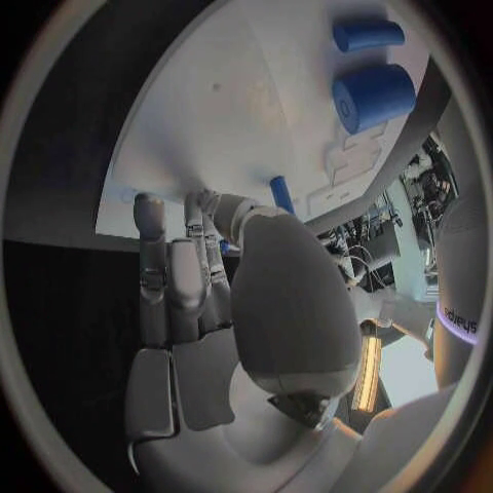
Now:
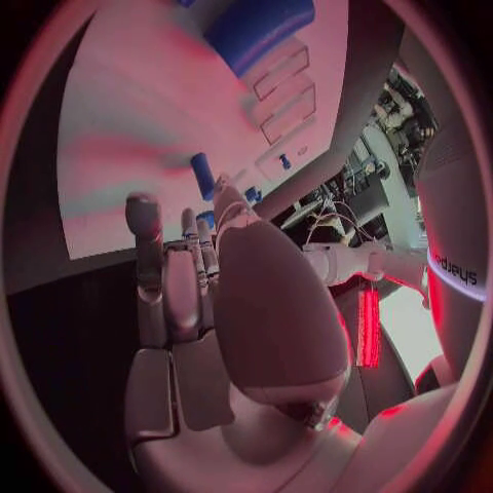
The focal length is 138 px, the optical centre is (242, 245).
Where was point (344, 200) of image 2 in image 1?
[360, 243]
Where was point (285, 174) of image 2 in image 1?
[322, 210]
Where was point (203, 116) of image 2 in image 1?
[298, 144]
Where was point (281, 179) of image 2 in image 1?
[317, 214]
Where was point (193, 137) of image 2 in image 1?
[281, 158]
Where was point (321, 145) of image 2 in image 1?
[359, 192]
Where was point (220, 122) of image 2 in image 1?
[305, 155]
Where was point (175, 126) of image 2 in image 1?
[274, 142]
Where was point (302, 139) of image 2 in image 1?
[349, 185]
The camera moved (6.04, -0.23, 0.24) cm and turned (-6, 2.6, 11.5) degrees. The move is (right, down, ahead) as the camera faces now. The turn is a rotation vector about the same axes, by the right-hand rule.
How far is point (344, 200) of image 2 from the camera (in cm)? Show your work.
In image 1: (360, 243)
Lens distortion: too large to triangulate
Depth ~ 73.5 cm
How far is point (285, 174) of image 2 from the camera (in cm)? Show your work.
In image 1: (322, 210)
Lens distortion: too large to triangulate
Depth ~ 28.7 cm
